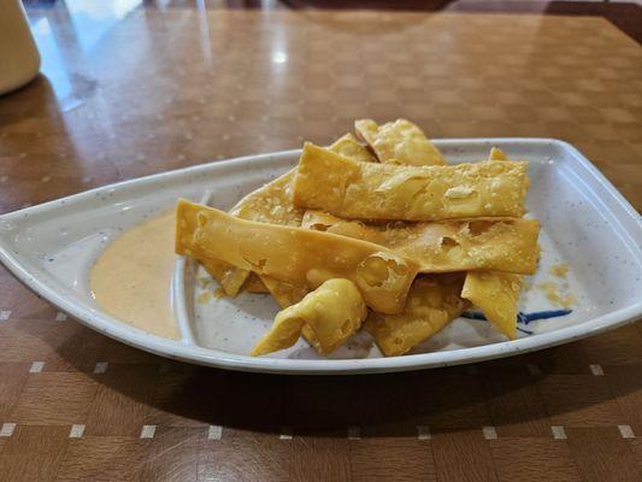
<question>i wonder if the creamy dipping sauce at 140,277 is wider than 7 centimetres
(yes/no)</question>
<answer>No.</answer>
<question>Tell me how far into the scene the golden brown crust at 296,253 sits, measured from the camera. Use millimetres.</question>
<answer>Roughly 273 millimetres.</answer>
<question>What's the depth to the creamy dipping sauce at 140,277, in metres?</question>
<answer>Roughly 0.296 metres.</answer>
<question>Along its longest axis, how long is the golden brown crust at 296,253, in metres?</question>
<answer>Roughly 0.088 metres.</answer>
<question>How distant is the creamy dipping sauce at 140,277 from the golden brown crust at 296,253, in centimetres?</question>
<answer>Roughly 6.9 centimetres.</answer>
